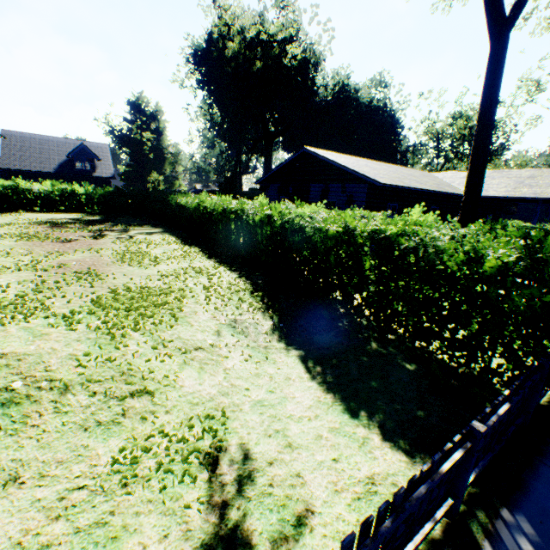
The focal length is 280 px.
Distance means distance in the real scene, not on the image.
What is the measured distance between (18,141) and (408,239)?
4373 cm

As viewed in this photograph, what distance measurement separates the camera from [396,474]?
366 centimetres

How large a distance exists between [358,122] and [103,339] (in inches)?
2264

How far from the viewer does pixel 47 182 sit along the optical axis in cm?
2427

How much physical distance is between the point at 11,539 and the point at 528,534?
538cm

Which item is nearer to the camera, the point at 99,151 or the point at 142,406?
the point at 142,406

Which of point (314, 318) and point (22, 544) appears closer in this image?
point (22, 544)

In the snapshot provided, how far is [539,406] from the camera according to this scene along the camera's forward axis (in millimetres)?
5156

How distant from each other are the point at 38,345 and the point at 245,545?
4385 mm

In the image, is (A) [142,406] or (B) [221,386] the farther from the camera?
(B) [221,386]

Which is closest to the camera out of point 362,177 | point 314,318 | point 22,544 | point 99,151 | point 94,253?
point 22,544

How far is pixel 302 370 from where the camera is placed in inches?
225

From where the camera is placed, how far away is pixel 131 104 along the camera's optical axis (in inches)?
2414

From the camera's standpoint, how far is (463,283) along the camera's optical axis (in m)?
4.56

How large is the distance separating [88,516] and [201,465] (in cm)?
123

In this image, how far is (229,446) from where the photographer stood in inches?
154

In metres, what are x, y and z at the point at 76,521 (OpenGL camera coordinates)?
(-2.11, -2.61, -2.91)

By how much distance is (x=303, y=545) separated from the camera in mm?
2848

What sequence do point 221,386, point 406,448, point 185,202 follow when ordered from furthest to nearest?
point 185,202
point 221,386
point 406,448

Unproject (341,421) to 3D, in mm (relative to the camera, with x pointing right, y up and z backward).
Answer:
(1086, -2389, -4484)

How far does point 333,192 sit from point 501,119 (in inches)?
2373

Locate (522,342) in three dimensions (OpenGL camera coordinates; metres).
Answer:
(3.78, -1.03, -4.19)

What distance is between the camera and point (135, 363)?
4695 mm
